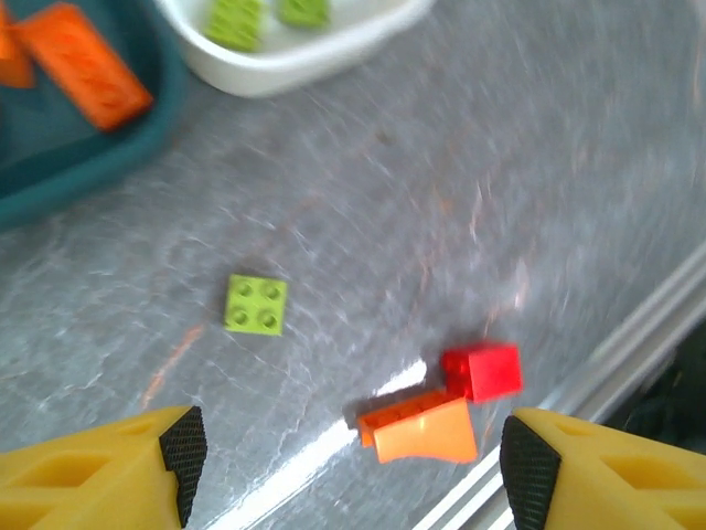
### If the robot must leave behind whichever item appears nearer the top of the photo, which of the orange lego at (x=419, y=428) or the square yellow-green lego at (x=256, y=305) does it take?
the orange lego

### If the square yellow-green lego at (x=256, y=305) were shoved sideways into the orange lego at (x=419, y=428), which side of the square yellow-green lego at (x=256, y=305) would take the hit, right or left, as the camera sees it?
right

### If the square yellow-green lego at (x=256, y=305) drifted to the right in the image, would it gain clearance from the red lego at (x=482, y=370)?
no

